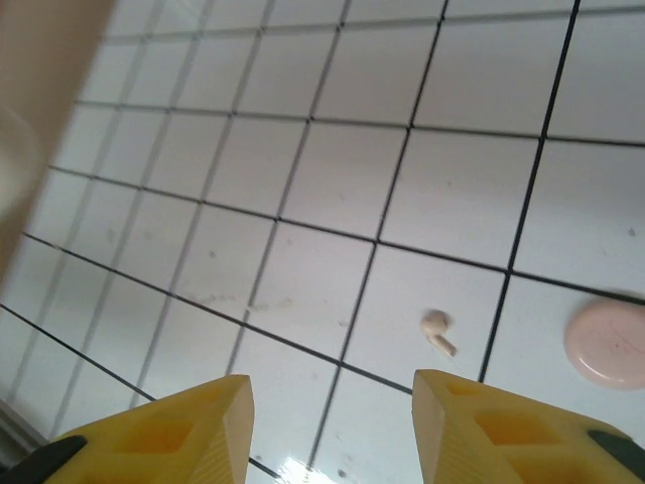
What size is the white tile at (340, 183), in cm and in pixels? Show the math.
Real size ≈ 9.2 cm
Edges: (329, 227), (356, 128)
Size in pixels = sqrt((356 - 329)^2 + (227 - 128)^2) = 103 px
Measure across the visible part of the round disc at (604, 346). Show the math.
Real size ≈ 5.1 cm
Edges: (604, 299), (604, 386)
Size in pixels = 386 - 299 = 87 px
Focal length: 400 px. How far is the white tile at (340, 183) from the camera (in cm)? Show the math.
Distance = focal length * real size / size in pixels = 400 * 9.2 / 103 = 35.7 cm
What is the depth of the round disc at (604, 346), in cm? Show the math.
Distance = focal length * real size / size in pixels = 400 * 5.1 / 87 = 23.4 cm
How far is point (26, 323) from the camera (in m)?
0.505
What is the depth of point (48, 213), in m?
0.539
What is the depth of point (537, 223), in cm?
27.1
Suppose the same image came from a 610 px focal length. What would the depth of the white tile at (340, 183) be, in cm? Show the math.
Distance = focal length * real size / size in pixels = 610 * 9.2 / 103 = 54.5 cm
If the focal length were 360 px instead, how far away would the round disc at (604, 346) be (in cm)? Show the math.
Distance = focal length * real size / size in pixels = 360 * 5.1 / 87 = 21.1 cm
